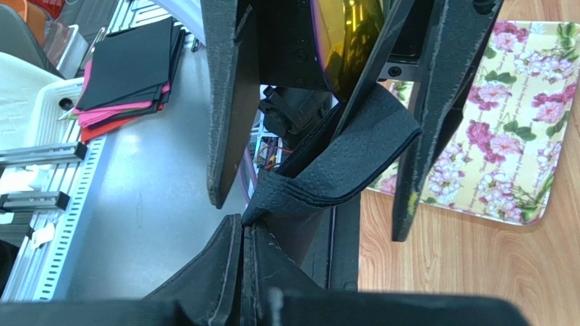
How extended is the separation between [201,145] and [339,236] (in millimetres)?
297

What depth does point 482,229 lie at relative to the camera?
1.686ft

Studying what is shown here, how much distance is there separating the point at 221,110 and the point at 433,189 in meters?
0.450

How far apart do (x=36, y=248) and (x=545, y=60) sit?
0.869 metres

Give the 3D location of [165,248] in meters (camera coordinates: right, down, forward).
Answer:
(-0.197, 0.135, 0.638)

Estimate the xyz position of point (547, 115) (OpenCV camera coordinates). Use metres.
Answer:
(0.315, -0.058, 0.554)

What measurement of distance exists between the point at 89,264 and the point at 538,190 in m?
0.659

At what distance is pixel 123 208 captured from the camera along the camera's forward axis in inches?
27.94

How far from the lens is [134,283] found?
62.5 cm

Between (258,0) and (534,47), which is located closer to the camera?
(258,0)

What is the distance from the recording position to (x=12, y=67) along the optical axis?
4.271ft

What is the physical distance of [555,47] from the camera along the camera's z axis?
0.597 metres

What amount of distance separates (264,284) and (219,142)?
0.079m

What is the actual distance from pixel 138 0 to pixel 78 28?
5.899 ft

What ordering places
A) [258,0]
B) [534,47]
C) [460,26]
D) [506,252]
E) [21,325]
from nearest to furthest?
[21,325] → [460,26] → [258,0] → [506,252] → [534,47]

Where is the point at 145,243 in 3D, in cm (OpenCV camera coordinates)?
(-23.6, 13.0, 65.5)

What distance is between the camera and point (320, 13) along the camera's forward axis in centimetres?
14.3

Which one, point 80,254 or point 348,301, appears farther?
point 80,254

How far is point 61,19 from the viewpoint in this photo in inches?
113.83

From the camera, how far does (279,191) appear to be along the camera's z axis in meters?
0.130

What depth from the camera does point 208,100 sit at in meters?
0.767

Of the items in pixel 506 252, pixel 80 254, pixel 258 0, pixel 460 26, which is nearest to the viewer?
pixel 460 26

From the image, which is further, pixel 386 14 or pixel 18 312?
pixel 386 14
